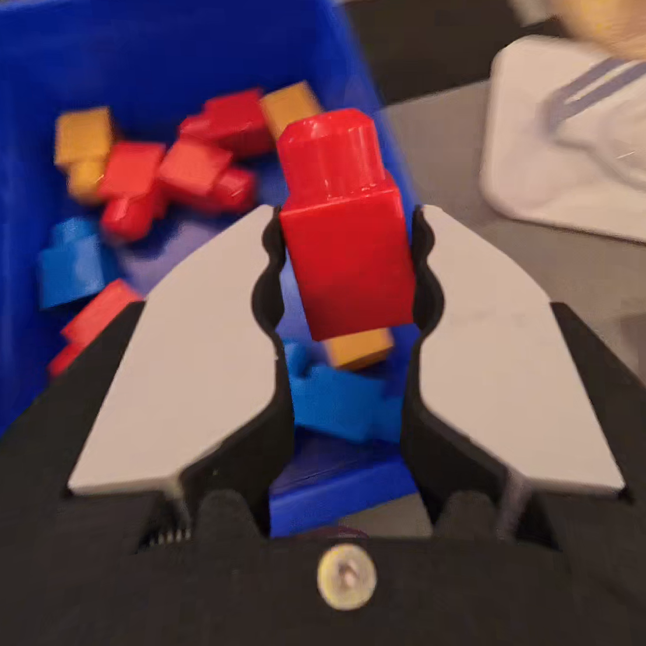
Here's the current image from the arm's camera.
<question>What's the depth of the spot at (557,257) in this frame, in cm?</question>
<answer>30.1</answer>
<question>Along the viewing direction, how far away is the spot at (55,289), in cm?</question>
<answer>27.0</answer>
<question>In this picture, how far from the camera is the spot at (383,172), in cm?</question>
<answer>11.8</answer>
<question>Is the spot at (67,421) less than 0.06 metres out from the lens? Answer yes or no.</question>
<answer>no</answer>
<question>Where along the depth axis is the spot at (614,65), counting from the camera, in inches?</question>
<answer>9.2</answer>
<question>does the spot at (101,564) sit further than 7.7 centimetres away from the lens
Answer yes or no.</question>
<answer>no</answer>
